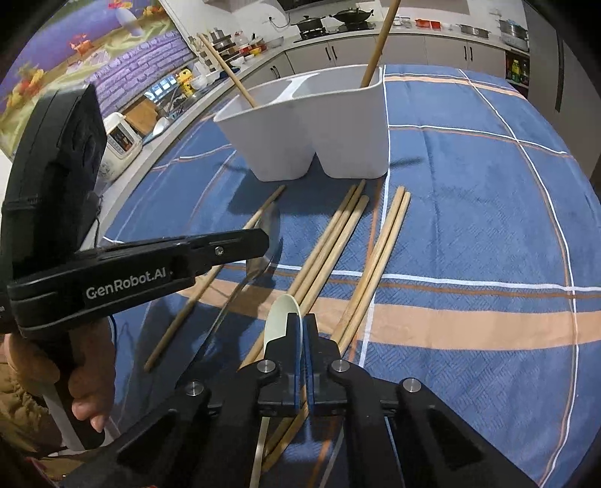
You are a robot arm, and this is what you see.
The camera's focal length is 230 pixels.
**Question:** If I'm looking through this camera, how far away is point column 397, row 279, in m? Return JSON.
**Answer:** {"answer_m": 0.144}

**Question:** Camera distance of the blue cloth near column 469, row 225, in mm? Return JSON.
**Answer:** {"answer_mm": 140}

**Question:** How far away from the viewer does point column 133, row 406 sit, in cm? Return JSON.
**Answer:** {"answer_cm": 15.9}

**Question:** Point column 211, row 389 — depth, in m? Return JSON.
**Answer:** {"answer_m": 0.066}

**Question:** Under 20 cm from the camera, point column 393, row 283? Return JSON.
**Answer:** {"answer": true}

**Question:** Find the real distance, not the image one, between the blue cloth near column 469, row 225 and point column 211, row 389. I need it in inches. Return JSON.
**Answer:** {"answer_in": 7.6}

